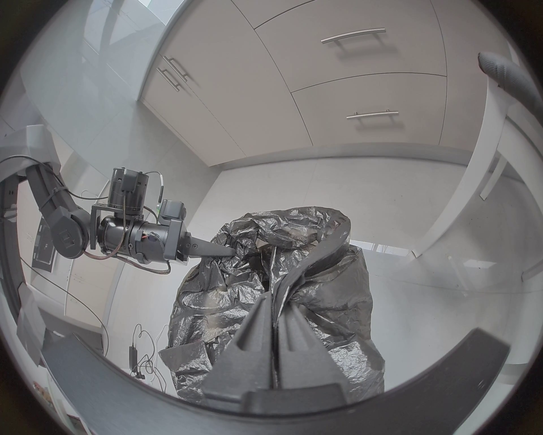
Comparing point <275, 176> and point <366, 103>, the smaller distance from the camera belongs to point <366, 103>.
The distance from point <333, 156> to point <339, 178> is 141 mm.
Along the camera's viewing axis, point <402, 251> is 309 mm out.
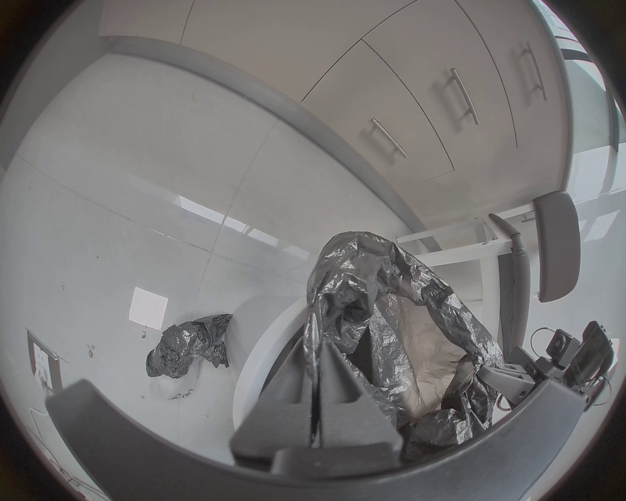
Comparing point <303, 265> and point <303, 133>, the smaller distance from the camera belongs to point <303, 265>.
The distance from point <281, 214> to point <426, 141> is 447 mm.
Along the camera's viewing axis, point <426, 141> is 359 mm out.
